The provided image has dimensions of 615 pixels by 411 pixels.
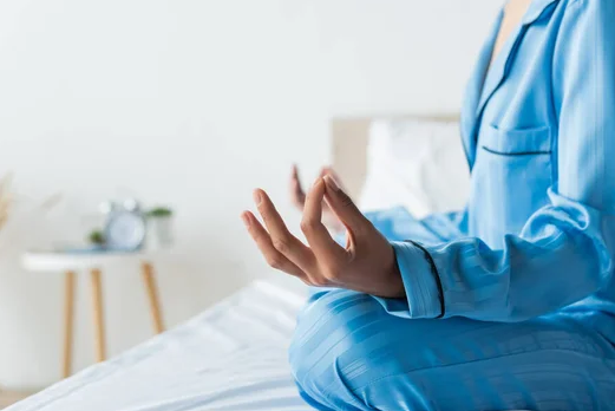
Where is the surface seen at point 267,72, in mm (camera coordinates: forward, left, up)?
(3031, 131, 435)

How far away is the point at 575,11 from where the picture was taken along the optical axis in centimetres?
108

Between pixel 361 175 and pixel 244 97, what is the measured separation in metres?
0.52

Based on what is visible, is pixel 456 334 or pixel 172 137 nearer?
pixel 456 334

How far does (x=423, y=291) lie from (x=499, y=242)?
0.34 m

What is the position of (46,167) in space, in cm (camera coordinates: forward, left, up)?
(323, 91, 13)

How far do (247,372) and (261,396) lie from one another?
0.54 feet

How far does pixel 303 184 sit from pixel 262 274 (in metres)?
0.36

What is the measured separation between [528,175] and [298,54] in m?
1.94

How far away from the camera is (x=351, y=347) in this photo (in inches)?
38.3

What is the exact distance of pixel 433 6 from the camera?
9.40 feet

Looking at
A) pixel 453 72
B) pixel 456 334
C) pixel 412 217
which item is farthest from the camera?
pixel 453 72

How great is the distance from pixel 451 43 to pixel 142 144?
43.1 inches

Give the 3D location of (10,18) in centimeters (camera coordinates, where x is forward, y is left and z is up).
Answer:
(322, 103, 65)

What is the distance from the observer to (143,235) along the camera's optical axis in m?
2.96

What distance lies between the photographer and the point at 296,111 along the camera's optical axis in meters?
3.02

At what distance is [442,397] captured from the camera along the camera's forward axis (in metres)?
0.97

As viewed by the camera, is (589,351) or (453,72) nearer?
(589,351)

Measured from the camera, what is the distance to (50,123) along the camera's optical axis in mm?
3219

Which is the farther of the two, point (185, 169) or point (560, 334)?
point (185, 169)

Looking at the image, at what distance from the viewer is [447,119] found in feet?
9.15

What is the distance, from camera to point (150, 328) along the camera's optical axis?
10.6ft

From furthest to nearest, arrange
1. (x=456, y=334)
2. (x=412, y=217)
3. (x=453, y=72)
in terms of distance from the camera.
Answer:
1. (x=453, y=72)
2. (x=412, y=217)
3. (x=456, y=334)
